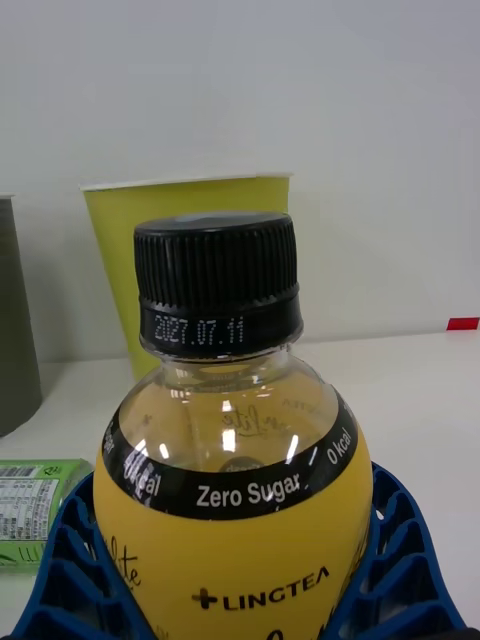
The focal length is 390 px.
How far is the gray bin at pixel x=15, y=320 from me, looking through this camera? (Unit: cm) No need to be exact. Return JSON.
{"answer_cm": 39}

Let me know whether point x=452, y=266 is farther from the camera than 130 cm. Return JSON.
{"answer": false}

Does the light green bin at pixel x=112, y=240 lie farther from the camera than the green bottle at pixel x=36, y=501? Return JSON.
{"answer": true}

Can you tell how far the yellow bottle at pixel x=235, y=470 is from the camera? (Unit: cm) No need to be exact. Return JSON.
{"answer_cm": 9}

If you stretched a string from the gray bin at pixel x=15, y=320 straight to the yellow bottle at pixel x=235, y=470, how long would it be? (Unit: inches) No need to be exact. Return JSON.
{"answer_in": 15}

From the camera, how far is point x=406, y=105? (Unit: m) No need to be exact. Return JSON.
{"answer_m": 0.45}

